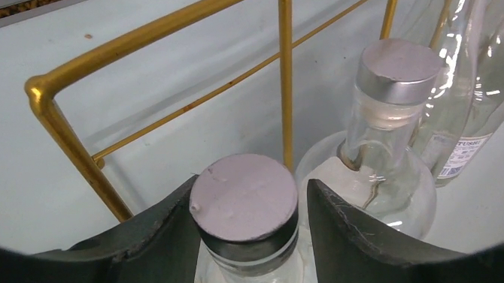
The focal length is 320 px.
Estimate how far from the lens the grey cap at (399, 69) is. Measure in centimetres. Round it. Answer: 13 centimetres.
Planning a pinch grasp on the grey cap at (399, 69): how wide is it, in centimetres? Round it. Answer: 3 centimetres.
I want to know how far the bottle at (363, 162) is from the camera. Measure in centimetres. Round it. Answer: 18 centimetres.
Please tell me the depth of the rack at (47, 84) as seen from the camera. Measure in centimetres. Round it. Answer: 8 centimetres.
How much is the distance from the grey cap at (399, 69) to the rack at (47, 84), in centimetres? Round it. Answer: 12 centimetres.
